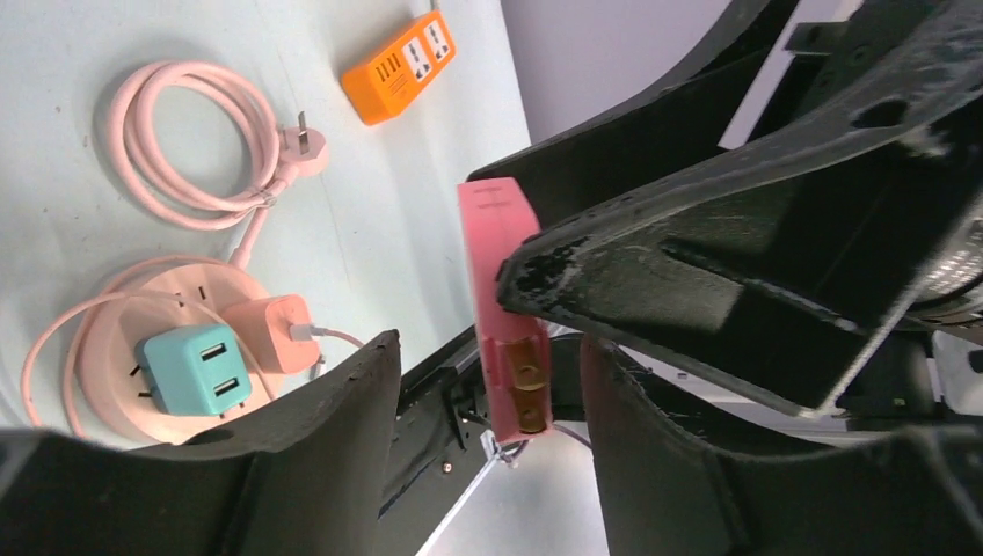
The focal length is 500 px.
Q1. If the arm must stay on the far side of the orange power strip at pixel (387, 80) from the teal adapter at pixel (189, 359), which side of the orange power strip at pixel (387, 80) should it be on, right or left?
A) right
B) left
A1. A)

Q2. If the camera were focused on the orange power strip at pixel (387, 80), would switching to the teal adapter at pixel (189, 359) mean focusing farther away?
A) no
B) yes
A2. A)

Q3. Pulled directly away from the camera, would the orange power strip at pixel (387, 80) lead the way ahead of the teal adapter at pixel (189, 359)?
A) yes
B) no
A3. A)

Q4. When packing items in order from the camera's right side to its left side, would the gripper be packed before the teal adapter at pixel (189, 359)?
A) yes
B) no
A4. A)

